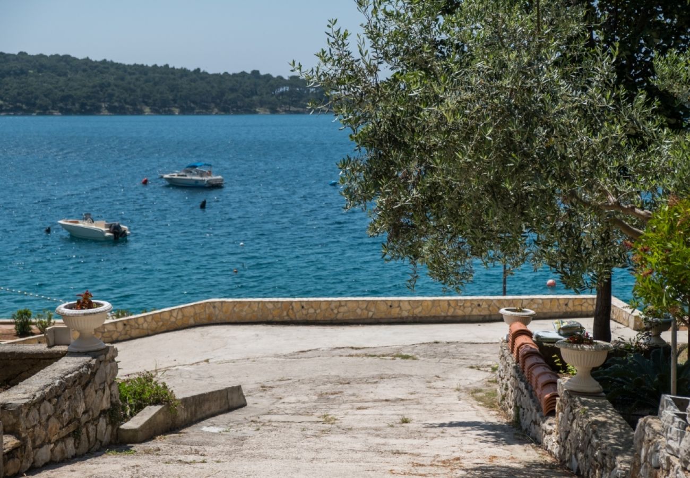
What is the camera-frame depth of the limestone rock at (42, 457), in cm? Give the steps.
Edge pixels: (51, 444), (34, 466)
Actual span parallel to the image plane ≈ 32.1 cm
Span in the image = √((51 - 34)² + (466 - 444)²) = 28 px
Focal length ≈ 750 px
Depth = focal length · actual span / span in the image = 750 · 32.1 / 28 = 859.8 cm
